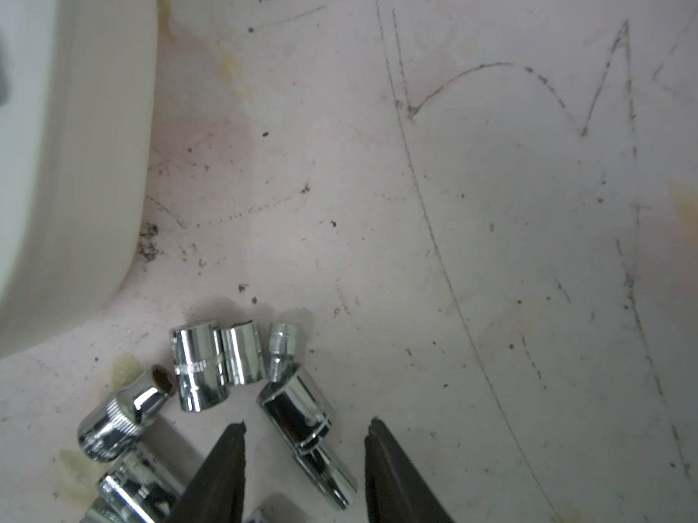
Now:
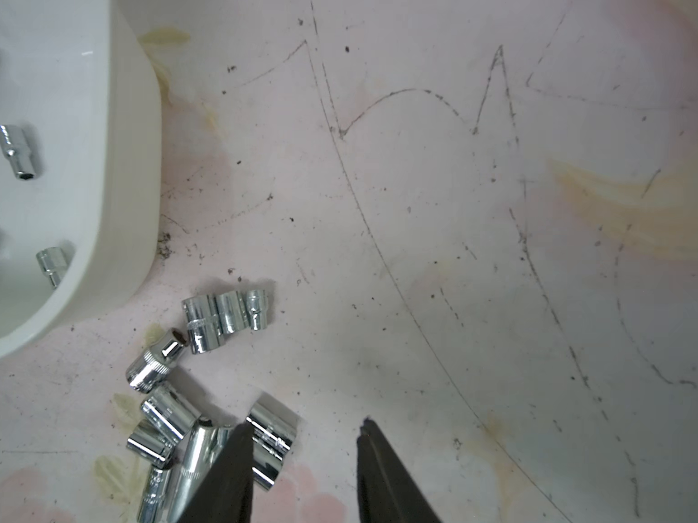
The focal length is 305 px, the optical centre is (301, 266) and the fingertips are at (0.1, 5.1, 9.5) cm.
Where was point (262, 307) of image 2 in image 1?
[289, 350]
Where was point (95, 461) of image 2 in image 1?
out of view
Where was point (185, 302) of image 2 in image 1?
[175, 333]
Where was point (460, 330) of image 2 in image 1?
[542, 393]
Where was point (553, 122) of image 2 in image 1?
[681, 133]
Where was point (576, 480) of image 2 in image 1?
out of view
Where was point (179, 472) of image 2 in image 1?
out of view
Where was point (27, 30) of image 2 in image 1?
out of view
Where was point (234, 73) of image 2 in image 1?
[268, 4]
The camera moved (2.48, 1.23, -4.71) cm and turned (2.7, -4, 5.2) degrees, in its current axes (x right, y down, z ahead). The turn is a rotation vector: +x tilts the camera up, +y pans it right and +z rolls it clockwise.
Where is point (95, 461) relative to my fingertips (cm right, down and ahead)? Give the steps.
Match in image 1: out of view, so can't triangulate
Depth by eye ≈ 15.9 cm
Right of the camera ≈ -10.8 cm
Down from the camera ≈ 9.5 cm
Offset = (right, down, depth) - fingertips = (-10.8, 9.5, 15.9) - (0.1, 5.1, 9.5) = (-10.9, 4.4, 6.4) cm
Between the fingers? no
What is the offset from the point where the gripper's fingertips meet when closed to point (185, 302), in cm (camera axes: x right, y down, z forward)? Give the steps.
Match in image 1: (175, 333)
Lens distortion: small
Without the rotation = (175, 333) rotated by (-2.7, 4, -5.2) degrees = (205, 356)
Shift in y = 356 - 302 = 54 px
Pixels from centre = 356 - 266 = 90 px
Depth = (focal length × move down - pixels from centre × move ahead) / shift = (305 × 1.23 - 90 × (-4.71)) / 54 = (375.15 - (-423.9)) / 54 = 799.05 / 54 = 14.8 cm
Right of the camera = (x - centre x) × depth / focal length = (185 - 301) × 14.8 / 305 = -5.6 cm
Down from the camera = (y - centre y) × depth / focal length = (302 - 266) × 14.8 / 305 = 1.7 cm
Offset = (right, down, depth) - fingertips = (-5.6, 1.7, 14.8) - (0.1, 5.1, 9.5) = (-5.7, -3.4, 5.3) cm
Between the fingers? no
